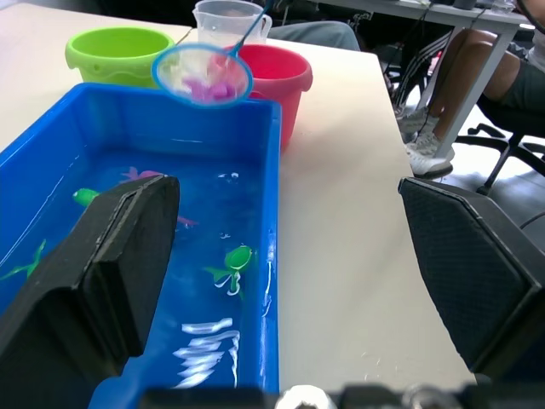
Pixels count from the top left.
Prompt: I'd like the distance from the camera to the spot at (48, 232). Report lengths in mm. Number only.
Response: 245

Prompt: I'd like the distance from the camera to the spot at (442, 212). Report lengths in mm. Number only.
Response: 77

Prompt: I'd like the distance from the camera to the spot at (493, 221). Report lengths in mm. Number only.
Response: 65

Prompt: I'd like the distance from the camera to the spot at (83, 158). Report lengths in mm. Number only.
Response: 302

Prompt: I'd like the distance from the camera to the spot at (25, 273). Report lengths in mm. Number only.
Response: 220

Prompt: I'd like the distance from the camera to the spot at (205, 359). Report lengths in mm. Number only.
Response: 190

